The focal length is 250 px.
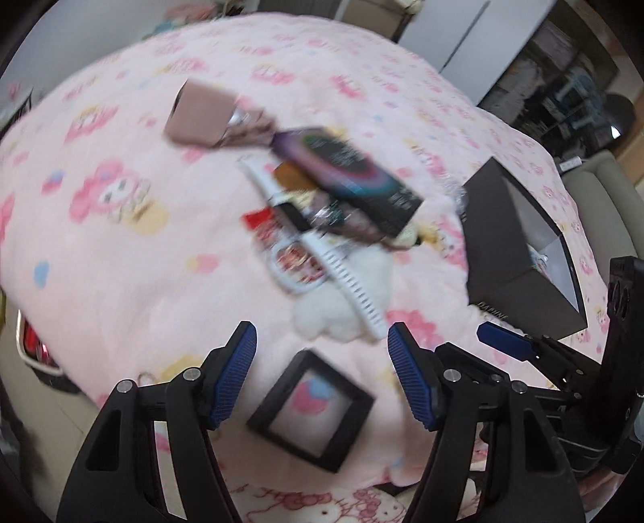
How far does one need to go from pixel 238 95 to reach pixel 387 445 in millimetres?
439

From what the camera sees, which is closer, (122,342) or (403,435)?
(122,342)

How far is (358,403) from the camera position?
16.2 cm

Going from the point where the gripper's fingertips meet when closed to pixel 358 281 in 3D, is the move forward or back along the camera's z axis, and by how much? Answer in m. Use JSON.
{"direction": "forward", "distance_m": 0.069}

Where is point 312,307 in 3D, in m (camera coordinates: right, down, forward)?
(-0.006, 0.035, 0.195)

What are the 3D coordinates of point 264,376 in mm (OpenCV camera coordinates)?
(-38, 77, 155)

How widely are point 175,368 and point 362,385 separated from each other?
5.44 inches

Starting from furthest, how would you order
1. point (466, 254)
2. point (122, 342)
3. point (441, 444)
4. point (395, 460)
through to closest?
point (466, 254)
point (395, 460)
point (122, 342)
point (441, 444)

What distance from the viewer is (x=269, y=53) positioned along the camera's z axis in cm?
37.1

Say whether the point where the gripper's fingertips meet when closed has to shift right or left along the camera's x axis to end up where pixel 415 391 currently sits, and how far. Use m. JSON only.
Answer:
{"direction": "right", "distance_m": 0.035}

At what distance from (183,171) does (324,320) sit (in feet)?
0.640

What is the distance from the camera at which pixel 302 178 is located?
0.262m

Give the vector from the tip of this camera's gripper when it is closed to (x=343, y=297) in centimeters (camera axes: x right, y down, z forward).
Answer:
(1.9, -0.8, 6.5)

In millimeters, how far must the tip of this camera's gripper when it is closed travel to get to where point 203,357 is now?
76

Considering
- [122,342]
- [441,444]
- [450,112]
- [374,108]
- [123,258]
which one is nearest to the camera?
[441,444]

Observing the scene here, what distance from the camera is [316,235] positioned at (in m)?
0.219

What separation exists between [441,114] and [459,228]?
432 millimetres

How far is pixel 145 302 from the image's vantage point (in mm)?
130

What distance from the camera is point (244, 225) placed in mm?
215

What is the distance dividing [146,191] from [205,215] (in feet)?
0.202

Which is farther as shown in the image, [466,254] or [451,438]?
[466,254]

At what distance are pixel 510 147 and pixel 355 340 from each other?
1.105m

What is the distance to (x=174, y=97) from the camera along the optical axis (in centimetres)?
23.3

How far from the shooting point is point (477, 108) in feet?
2.544

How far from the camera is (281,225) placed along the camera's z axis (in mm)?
224

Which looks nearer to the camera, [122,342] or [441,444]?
[441,444]

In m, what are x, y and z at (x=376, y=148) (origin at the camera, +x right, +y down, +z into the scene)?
(0.084, -0.173, 0.341)
